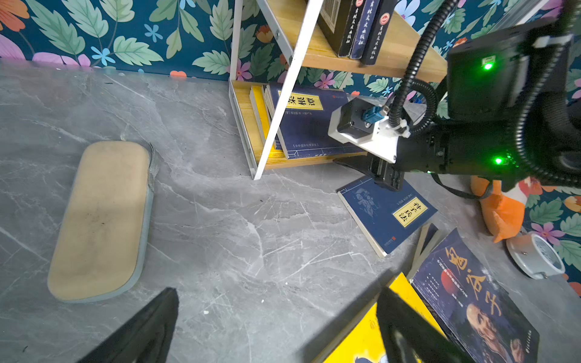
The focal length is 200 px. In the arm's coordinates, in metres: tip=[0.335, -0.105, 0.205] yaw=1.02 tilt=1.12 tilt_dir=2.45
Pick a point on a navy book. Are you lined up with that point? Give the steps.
Navy book: at (388, 213)
Going straight down, the gripper lands at: (229, 326)
Error right in the picture ~ 0.276 m
Error up in the picture ~ 0.170 m
Picture right, in the arm's axes = (cos(yaw), sin(yaw)) = (cos(1.02), sin(1.02)) = (0.523, 0.852)
Picture up, in the arm's axes = (-sin(yaw), cos(yaw)) = (-0.852, 0.523)
Move = error right * picture right + error up * picture up = 0.276 * (0.523, 0.852) + 0.170 * (-0.852, 0.523) = (0.000, 0.324) m
New position = tip + move = (0.335, -0.105) + (0.000, 0.324) = (0.335, 0.219) m
Distance to move = sqrt(0.000**2 + 0.324**2) = 0.324 m
Lined up (within 0.02 m)? 0.324 >= 0.02, so no
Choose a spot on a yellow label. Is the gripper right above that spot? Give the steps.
Yellow label: at (406, 214)
Going straight down, the gripper lands at: (229, 326)
Error right in the picture ~ 0.316 m
Error up in the picture ~ 0.173 m
Picture right, in the arm's axes = (cos(yaw), sin(yaw)) = (cos(1.02), sin(1.02)) = (0.523, 0.852)
Picture up, in the arm's axes = (-sin(yaw), cos(yaw)) = (-0.852, 0.523)
Move = error right * picture right + error up * picture up = 0.316 * (0.523, 0.852) + 0.173 * (-0.852, 0.523) = (0.018, 0.360) m
New position = tip + move = (0.335, -0.105) + (0.018, 0.360) = (0.353, 0.255) m
Distance to move = sqrt(0.018**2 + 0.360**2) = 0.360 m
Lined up (within 0.02 m)? 0.360 >= 0.02, so no
